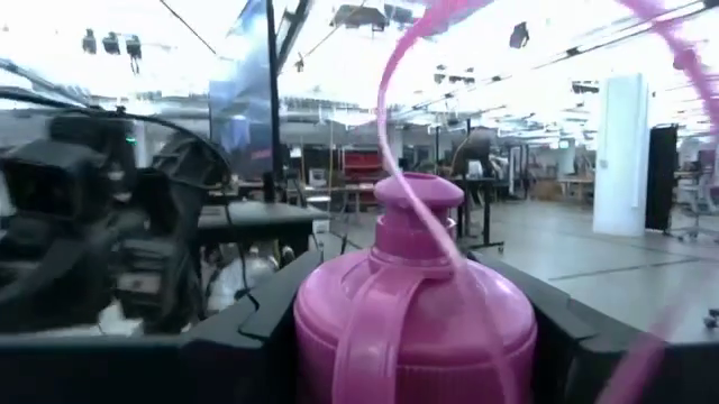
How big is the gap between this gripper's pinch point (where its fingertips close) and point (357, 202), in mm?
5780

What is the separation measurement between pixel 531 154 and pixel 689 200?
6.489 ft

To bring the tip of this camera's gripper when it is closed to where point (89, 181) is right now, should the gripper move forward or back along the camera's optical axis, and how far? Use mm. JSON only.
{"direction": "forward", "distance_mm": 154}

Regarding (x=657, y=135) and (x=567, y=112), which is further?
(x=567, y=112)

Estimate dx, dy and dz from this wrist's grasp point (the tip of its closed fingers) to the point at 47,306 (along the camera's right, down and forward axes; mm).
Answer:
(-204, 46, 116)

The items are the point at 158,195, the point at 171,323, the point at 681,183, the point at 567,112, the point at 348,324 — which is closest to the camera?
the point at 348,324

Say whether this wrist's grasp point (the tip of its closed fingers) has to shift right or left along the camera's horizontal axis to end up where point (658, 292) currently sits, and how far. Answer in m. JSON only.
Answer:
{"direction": "right", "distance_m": 2.497}

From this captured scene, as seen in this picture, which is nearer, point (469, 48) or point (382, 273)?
point (382, 273)

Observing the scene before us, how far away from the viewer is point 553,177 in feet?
18.32

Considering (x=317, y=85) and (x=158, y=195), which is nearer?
(x=158, y=195)

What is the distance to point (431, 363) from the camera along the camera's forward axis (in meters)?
0.06

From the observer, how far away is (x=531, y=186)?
5.62 meters

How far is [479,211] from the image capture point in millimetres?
5223

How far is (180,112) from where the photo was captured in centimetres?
497.9

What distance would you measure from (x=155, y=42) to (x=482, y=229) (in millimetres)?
5024

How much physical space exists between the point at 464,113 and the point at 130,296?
558.7 centimetres

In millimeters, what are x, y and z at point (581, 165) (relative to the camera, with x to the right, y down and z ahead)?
(3365, -579, 5518)

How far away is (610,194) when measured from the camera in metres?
4.84

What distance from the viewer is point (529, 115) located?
17.626 feet

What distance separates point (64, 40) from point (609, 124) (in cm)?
701.0

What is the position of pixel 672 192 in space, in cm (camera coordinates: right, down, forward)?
(401.6, -14.4, 465.7)

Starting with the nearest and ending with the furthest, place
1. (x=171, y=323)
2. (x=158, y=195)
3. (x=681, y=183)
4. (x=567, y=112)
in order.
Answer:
(x=158, y=195) < (x=171, y=323) < (x=681, y=183) < (x=567, y=112)

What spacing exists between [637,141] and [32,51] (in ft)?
25.00

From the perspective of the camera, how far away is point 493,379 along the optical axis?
6.3 centimetres

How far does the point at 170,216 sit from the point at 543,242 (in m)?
4.97

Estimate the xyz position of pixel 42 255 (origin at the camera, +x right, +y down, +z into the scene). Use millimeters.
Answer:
(-218, 36, 250)

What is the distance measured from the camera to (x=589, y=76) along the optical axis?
507.3cm
